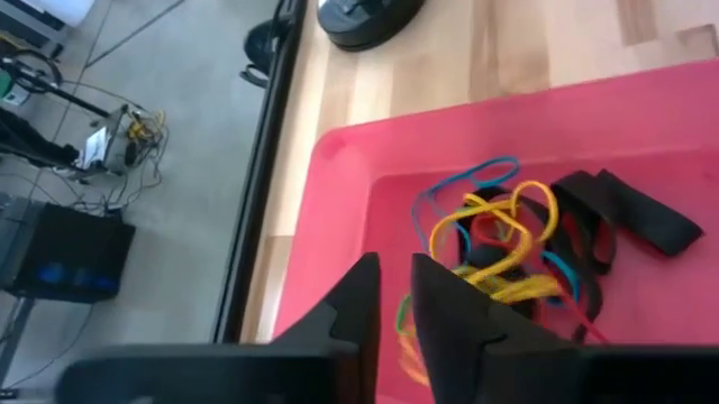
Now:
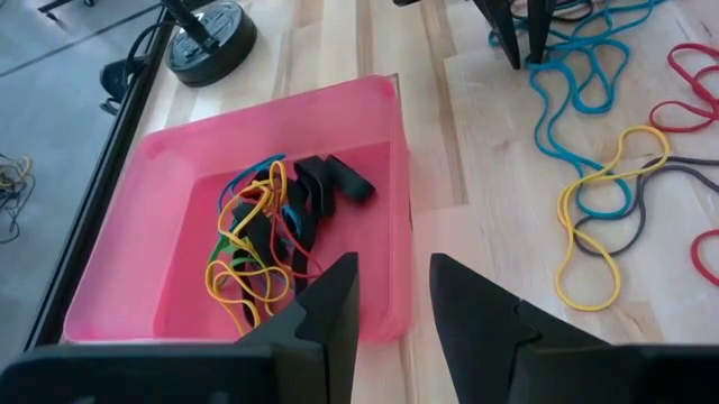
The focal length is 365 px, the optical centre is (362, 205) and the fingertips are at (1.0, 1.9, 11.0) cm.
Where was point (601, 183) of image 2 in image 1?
out of view
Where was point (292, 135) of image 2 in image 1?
[525, 136]
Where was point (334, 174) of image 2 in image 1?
[622, 206]
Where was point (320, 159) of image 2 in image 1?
[590, 176]
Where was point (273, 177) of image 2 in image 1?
[517, 203]
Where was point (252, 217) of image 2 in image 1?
[506, 265]
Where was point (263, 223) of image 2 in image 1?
[517, 277]
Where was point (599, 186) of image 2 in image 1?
out of view
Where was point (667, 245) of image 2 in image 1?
out of view
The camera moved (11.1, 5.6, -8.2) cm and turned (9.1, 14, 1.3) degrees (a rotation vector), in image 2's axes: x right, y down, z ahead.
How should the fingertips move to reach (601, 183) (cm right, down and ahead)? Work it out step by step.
In image 1: out of view, so can't triangulate
Depth by eye ≈ 23.9 cm
Right of the camera ≈ 15.8 cm
Down from the camera ≈ -1.4 cm
From the fingertips = (right, down, depth) - fingertips = (15.8, -1.4, 23.9) - (1.0, 1.9, 11.0) = (14.8, -3.3, 12.9) cm
Between the fingers? no
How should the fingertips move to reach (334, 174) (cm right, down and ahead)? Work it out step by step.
In image 1: (622, 206)
Lens distortion: small
Without the rotation = (622, 206) rotated by (-9.1, -14, -1.3) degrees = (508, 257)
Parallax in x = 508 - 334 = 174 px
Pixels from centre = 508 - 362 = 146 px
Depth = (focal length * move right - pixels from centre * move ahead) / parallax = (365 * 11.1 - 146 * (-8.2)) / 174 = (4051.5 - (-1197.2)) / 174 = 5248.7 / 174 = 30.2 cm
Right of the camera = (x - centre x) * depth / focal length = (334 - 362) * 30.2 / 365 = -2.3 cm
Down from the camera = (y - centre y) * depth / focal length = (174 - 205) * 30.2 / 365 = -2.6 cm
From the fingertips = (right, down, depth) - fingertips = (-2.3, -2.6, 30.2) - (1.0, 1.9, 11.0) = (-3.3, -4.5, 19.2) cm
Between the fingers? no
